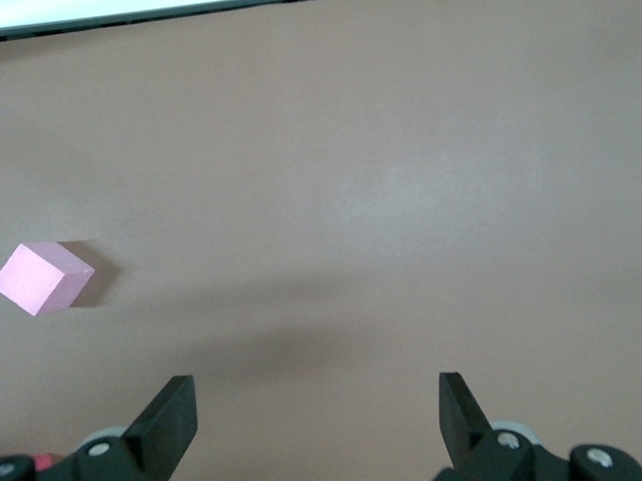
How much reach is still needed along the approach axis to get level with the pink block at (44, 276) (inches)? Approximately 11.9 inches
The gripper must shift which way to line up with the pink block at (44, 276), left or right? Left
